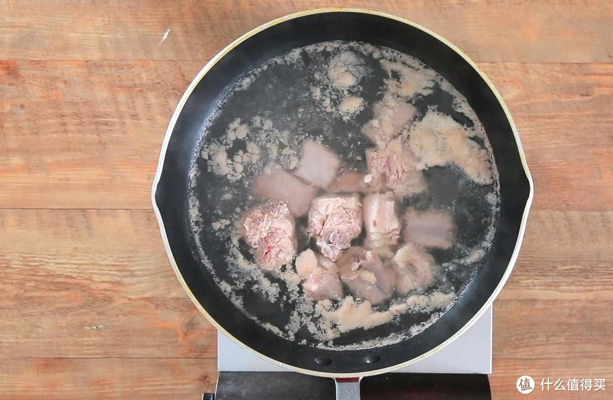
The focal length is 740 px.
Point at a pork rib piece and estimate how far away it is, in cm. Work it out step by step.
Position in the image: (270, 234)
Edges: (265, 204), (276, 268)
Size in pixels = sqrt((276 - 265)^2 + (268 - 204)^2) = 65 px
Real size ≈ 5.0 cm
Distance = focal length * real size / size in pixels = 740 * 5.0 / 65 = 56.9 cm
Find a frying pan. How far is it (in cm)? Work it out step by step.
Position in the image: (281, 103)
Edges: (167, 134), (516, 251)
Size in pixels = sqrt((516 - 167)^2 + (251 - 134)^2) = 368 px
Real size ≈ 28.0 cm
Distance = focal length * real size / size in pixels = 740 * 28.0 / 368 = 56.3 cm
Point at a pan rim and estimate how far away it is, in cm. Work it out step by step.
Position in the image: (295, 16)
Edges: (169, 127), (519, 249)
Size in pixels = sqrt((519 - 169)^2 + (249 - 127)^2) = 371 px
Real size ≈ 26.4 cm
Distance = focal length * real size / size in pixels = 740 * 26.4 / 371 = 52.7 cm
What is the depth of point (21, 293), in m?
0.628
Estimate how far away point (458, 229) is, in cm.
56.5
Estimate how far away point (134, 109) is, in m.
0.621
